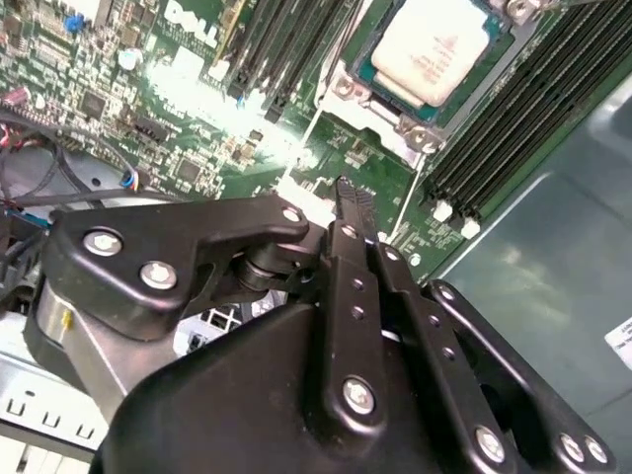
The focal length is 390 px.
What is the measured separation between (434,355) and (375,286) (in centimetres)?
2.2

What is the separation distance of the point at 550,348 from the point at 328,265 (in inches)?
4.63

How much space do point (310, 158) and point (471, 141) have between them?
0.283ft

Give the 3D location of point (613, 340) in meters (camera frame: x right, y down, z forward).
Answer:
(0.107, 0.038, 0.139)

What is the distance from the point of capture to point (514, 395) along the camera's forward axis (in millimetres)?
95

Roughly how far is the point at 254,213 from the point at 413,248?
0.531 feet

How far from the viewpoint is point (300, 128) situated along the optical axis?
0.685 feet

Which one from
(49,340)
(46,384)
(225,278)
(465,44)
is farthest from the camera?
(46,384)

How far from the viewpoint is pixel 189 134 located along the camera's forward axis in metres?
0.213

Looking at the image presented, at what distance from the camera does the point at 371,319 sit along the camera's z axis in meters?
0.083

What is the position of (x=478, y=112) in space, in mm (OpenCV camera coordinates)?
(84, -63, 200)

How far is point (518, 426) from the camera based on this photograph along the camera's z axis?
0.090 m

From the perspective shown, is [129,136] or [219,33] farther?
[129,136]

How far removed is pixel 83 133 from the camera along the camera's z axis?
213mm

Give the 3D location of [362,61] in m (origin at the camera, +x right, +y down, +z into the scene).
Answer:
(0.023, -0.082, 0.185)

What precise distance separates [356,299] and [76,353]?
0.055 metres

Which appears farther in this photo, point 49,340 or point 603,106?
point 603,106

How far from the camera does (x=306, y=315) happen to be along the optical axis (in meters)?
0.085

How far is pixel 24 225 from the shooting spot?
0.615 ft

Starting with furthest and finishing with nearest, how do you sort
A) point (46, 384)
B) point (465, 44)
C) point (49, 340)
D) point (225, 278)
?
point (46, 384), point (465, 44), point (225, 278), point (49, 340)

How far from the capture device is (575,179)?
0.191 m

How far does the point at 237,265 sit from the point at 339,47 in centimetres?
12.8

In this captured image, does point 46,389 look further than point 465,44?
Yes
